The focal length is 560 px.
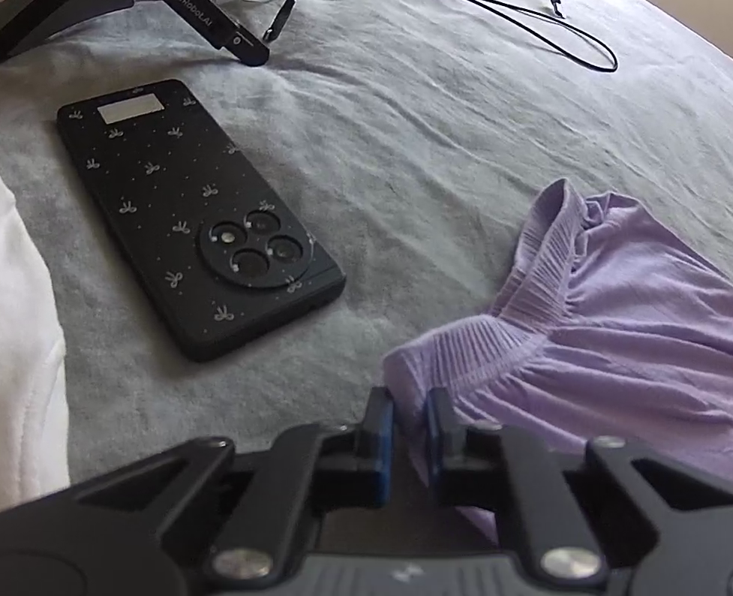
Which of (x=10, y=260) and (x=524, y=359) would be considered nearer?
(x=10, y=260)

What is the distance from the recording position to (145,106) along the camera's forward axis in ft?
0.852

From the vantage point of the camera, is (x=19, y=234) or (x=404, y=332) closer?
(x=19, y=234)

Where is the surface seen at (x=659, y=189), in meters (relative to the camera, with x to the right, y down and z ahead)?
(0.232, -0.085, 0.398)

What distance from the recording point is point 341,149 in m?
0.291

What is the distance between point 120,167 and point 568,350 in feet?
0.686

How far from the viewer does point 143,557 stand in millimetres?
63

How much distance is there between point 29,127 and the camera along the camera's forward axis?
23.5cm

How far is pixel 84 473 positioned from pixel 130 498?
87mm

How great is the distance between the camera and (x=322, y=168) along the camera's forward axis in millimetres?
275

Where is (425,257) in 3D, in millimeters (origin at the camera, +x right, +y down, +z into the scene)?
(27, -18, 257)

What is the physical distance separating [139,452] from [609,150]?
0.403m

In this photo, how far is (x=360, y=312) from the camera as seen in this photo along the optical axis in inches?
8.99

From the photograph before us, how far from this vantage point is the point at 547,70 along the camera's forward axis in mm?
489

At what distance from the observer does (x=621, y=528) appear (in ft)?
0.246

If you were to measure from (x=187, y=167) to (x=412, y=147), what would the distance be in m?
0.136

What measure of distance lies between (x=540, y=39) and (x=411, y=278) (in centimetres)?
45.5

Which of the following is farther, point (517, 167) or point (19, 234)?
point (517, 167)

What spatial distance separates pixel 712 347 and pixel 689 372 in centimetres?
2.7

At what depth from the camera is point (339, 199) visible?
26.4 cm

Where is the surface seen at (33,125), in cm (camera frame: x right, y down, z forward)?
(-16.9, -8.3, 23.6)

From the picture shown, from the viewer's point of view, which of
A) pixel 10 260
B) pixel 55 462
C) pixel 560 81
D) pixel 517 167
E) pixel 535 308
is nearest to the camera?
pixel 55 462

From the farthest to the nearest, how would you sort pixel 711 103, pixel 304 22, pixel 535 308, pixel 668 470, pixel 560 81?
pixel 711 103 > pixel 560 81 > pixel 304 22 > pixel 535 308 > pixel 668 470
